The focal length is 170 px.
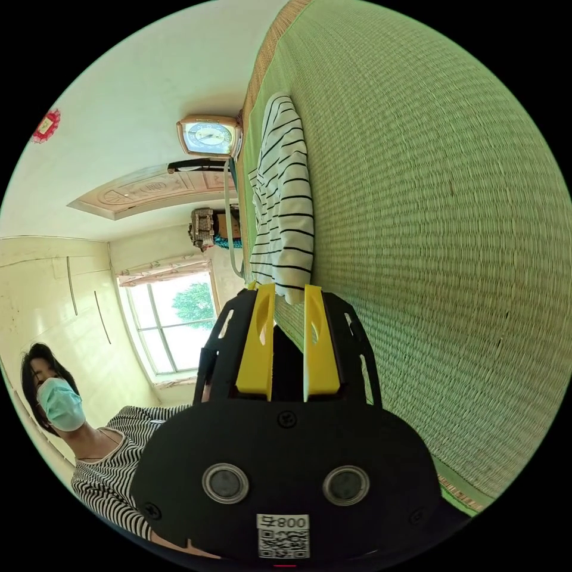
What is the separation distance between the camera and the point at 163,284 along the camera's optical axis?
9.084 ft

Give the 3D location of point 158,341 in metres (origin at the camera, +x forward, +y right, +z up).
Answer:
(3.030, -2.963, -1.145)

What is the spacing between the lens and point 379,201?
0.346ft

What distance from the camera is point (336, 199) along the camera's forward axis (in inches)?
6.07

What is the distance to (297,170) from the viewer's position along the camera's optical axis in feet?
0.606

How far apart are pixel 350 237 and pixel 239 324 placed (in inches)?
4.91

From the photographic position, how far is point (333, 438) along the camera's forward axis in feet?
0.126

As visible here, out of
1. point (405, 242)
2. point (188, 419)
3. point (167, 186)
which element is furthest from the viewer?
point (167, 186)

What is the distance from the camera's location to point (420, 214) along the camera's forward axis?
0.077 meters

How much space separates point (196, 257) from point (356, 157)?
3155mm

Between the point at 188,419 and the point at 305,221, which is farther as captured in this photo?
the point at 305,221

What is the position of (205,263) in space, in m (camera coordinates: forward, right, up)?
(2.831, -1.508, 0.512)

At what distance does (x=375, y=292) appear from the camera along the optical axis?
12.6cm

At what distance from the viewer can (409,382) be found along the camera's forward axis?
9.3cm

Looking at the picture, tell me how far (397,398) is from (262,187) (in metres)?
0.422

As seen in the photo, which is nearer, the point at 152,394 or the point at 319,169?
the point at 319,169

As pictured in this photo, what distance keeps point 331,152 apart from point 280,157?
0.100 meters

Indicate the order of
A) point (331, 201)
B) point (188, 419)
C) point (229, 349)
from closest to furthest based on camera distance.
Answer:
point (188, 419) → point (229, 349) → point (331, 201)

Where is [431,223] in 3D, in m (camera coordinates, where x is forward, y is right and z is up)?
(0.071, 0.085, 0.040)

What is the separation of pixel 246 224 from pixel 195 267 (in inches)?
98.26

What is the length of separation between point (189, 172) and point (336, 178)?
1.694 meters

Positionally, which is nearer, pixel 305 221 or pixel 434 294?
pixel 434 294

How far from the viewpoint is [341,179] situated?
0.139 metres
